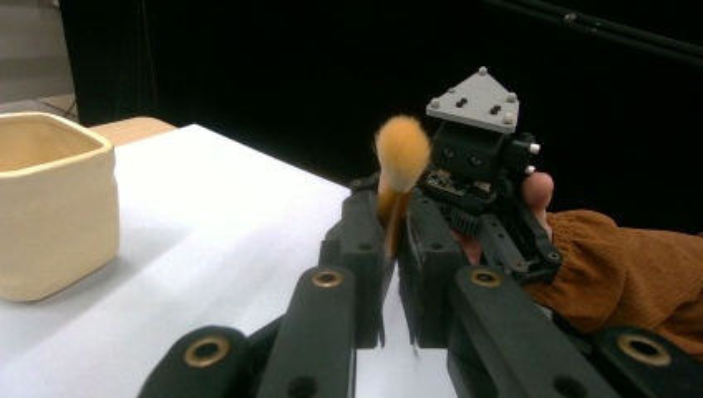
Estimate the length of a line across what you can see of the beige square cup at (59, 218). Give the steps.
Physical size: about 13.3 cm
Edges: (59, 116), (59, 291)
Size in pixels = 291 - 116 = 175 px
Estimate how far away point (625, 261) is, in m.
0.277
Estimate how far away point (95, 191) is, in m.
0.259
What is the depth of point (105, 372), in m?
0.234
